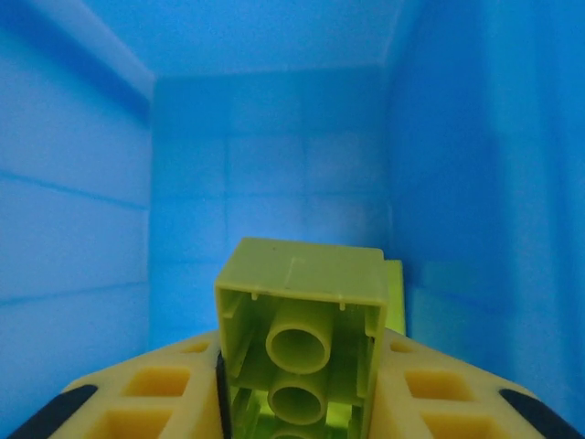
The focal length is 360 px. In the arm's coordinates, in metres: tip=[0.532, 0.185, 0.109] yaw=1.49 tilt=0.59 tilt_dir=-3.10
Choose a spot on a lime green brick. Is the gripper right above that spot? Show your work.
Lime green brick: at (302, 305)
Going straight down, the gripper lands at: (295, 348)
Error right in the picture: about 0.003 m
Error up in the picture: about 0.013 m
Picture right, in the arm's axes = (cos(yaw), sin(yaw)) = (cos(1.49), sin(1.49)) = (0.081, 0.997)
Picture up, in the arm's axes = (-sin(yaw), cos(yaw)) = (-0.997, 0.081)
Move = error right * picture right + error up * picture up = 0.003 * (0.081, 0.997) + 0.013 * (-0.997, 0.081) = (-0.013, 0.004) m
New position = tip + move = (0.532, 0.185) + (-0.013, 0.004) = (0.519, 0.189) m
Length of the move = sqrt((-0.013)^2 + 0.004^2) = 0.014 m
Lined up (within 0.02 m)? 0.014 < 0.02, so yes
